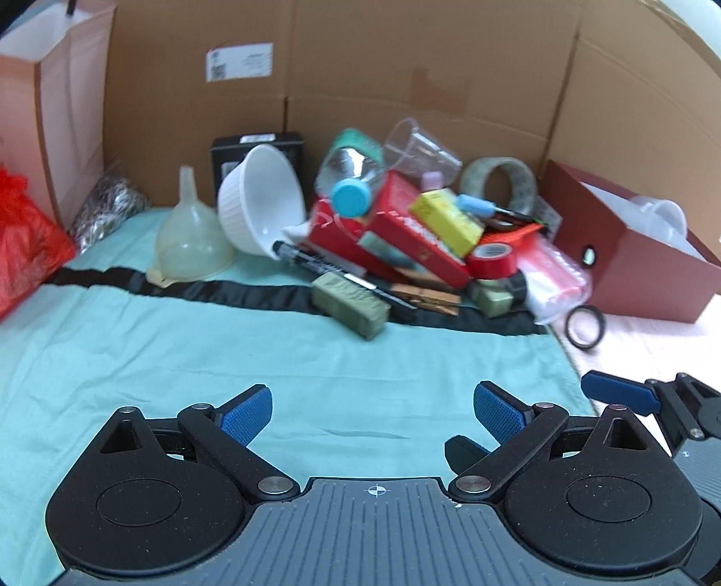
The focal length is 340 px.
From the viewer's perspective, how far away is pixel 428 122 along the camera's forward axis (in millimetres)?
352

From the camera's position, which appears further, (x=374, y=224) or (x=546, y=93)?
(x=546, y=93)

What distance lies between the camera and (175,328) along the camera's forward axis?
229 millimetres

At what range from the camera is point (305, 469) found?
166mm

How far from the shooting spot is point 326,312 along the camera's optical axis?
0.27 meters

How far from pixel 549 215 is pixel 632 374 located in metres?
0.22

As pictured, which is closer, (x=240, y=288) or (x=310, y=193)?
(x=240, y=288)

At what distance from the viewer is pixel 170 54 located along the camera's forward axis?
0.841 ft

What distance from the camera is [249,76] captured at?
0.30m

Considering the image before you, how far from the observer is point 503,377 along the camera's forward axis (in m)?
0.24

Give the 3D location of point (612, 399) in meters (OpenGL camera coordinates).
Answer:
(0.145, -0.057, -0.162)

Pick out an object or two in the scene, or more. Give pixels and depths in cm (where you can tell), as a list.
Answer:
- clear funnel (192, 235)
- white bowl (262, 199): 32.4 cm
- blue-capped bottle (349, 180): 25.3 cm
- yellow box (446, 221): 28.9 cm
- teal cloth (180, 352): 21.4 cm
- dark red box (640, 275): 27.6 cm

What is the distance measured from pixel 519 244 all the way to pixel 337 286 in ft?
0.62

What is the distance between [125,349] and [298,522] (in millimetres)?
233

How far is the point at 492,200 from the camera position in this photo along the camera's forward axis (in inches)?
16.47

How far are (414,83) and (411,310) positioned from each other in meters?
0.26

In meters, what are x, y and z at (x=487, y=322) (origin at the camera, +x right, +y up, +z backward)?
(0.101, -0.014, -0.288)

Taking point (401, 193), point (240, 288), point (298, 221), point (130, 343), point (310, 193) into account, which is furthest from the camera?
point (310, 193)
